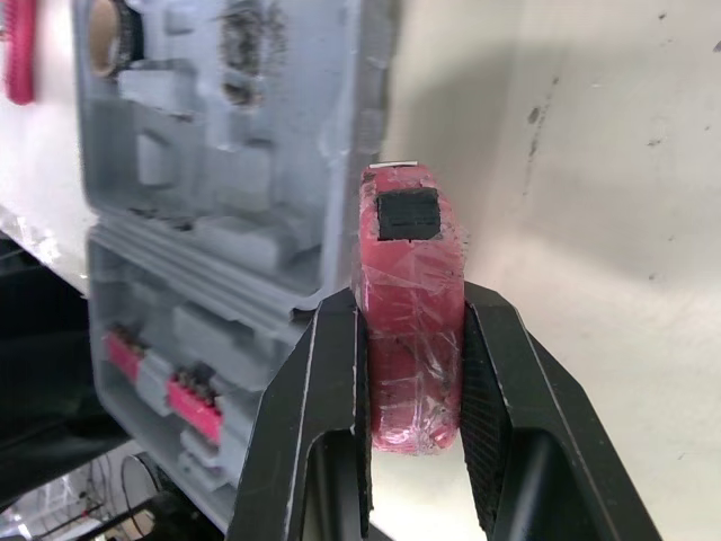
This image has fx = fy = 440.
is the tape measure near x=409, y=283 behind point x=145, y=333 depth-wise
No
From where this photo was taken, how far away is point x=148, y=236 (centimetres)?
22.2cm
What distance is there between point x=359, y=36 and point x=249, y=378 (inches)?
5.4in
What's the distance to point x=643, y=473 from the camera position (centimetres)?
10.8cm
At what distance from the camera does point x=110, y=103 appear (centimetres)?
23.3cm
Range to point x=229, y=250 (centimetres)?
17.6cm
